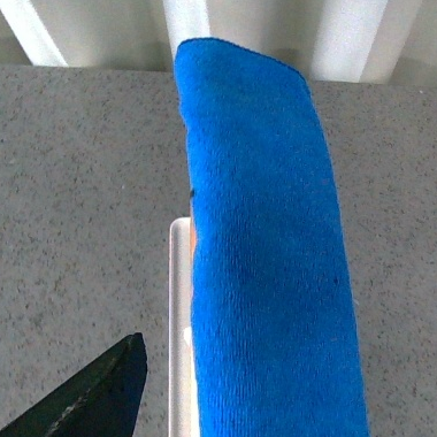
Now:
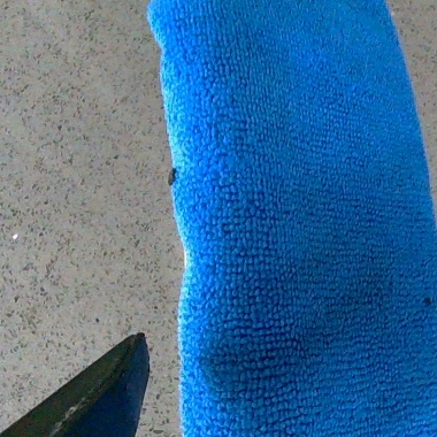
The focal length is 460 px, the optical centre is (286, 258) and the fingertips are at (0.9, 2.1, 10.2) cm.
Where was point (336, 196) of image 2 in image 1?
[283, 213]
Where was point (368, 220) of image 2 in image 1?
[301, 229]
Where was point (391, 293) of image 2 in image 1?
[315, 267]
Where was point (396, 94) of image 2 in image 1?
[320, 164]
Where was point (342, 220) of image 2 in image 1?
[285, 226]
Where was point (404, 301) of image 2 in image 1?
[321, 277]
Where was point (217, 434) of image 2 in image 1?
[214, 325]
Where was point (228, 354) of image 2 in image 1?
[222, 281]
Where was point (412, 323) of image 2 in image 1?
[326, 291]
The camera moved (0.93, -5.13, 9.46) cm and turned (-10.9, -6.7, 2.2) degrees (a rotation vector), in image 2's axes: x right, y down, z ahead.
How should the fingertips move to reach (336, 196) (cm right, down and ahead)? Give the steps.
In image 1: (283, 213)
Lens distortion: small
With the camera's turn undone = (283, 213) rotated by (10.9, 6.7, -2.2) degrees = (335, 120)
Parallax in y = 120 − 196 = -76 px
Pixels from centre = 120 − 258 = -138 px
Depth = (focal length × move down − pixels from centre × move ahead) / parallax = (460 × (-5.13) − (-138) × 9.46) / (-76) = (-2359.8 − (-1305.48)) / (-76) = -1054.32 / (-76) = 13.9 cm
Right of the camera = (x − centre x) × depth / focal length = (336 − 286) × 13.9 / 460 = 1.5 cm
Down from the camera = (y − centre y) × depth / focal length = (196 − 258) × 13.9 / 460 = -1.9 cm
From the fingertips = (right, down, depth) − fingertips = (1.5, -1.9, 13.9) − (0.9, 2.1, 10.2) = (0.6, -4.0, 3.7) cm
Between the fingers? no
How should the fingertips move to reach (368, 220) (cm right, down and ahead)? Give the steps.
In image 1: (301, 229)
Lens distortion: small
With the camera's turn undone = (301, 229) rotated by (10.9, 6.7, -2.2) degrees = (354, 136)
Parallax in y = 136 − 220 = -84 px
Pixels from centre = 136 − 258 = -122 px
Depth = (focal length × move down − pixels from centre × move ahead) / parallax = (460 × (-5.13) − (-122) × 9.46) / (-84) = (-2359.8 − (-1154.12)) / (-84) = -1205.68 / (-84) = 14.4 cm
Right of the camera = (x − centre x) × depth / focal length = (368 − 286) × 14.4 / 460 = 2.6 cm
Down from the camera = (y − centre y) × depth / focal length = (220 − 258) × 14.4 / 460 = -1.2 cm
From the fingertips = (right, down, depth) − fingertips = (2.6, -1.2, 14.4) − (0.9, 2.1, 10.2) = (1.7, -3.3, 4.2) cm
Between the fingers? no
